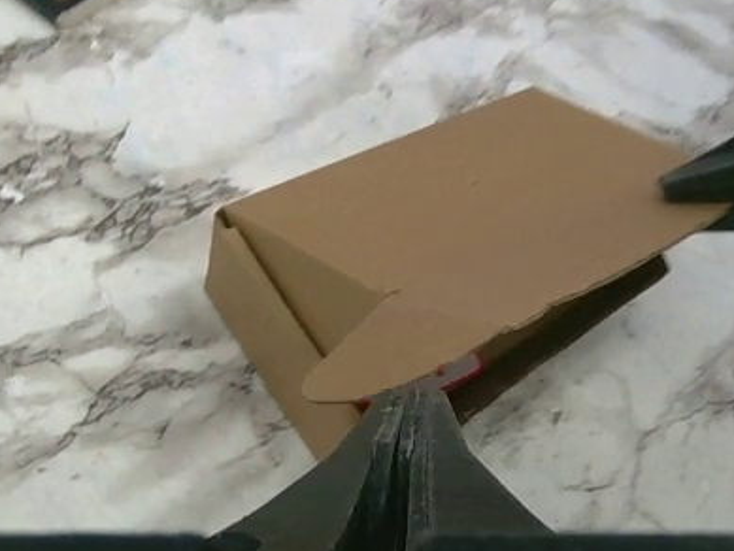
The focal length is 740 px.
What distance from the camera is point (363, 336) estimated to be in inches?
7.68

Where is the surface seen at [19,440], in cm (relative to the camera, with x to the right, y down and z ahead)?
(-11.9, 5.7, 26.5)

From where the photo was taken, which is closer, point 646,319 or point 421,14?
point 646,319

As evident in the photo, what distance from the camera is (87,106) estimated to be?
1.101ft

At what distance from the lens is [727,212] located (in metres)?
0.226

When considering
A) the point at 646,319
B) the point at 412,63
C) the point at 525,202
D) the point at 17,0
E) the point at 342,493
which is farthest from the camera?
the point at 412,63

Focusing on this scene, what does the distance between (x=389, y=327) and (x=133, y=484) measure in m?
0.130

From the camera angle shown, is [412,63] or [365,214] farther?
[412,63]

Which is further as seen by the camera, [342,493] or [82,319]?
[82,319]

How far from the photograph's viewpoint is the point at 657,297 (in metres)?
0.386

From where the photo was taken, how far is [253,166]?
347 mm

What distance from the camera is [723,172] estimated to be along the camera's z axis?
0.224 m

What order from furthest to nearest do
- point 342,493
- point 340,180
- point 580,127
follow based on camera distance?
point 580,127
point 340,180
point 342,493

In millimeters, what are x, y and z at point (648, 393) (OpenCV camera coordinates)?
(140, 59, 354)

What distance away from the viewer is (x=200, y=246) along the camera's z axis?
0.320m

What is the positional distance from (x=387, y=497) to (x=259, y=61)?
31.9 centimetres

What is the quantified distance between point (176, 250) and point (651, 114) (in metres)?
0.308

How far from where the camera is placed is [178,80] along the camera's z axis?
14.06 inches

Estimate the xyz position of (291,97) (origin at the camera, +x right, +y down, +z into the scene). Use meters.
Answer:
(-0.036, -0.087, 0.373)

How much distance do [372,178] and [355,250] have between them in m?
0.053

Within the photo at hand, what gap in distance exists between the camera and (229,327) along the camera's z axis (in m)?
0.304

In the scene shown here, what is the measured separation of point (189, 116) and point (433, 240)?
0.537 ft

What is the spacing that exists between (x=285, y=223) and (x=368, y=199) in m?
0.031
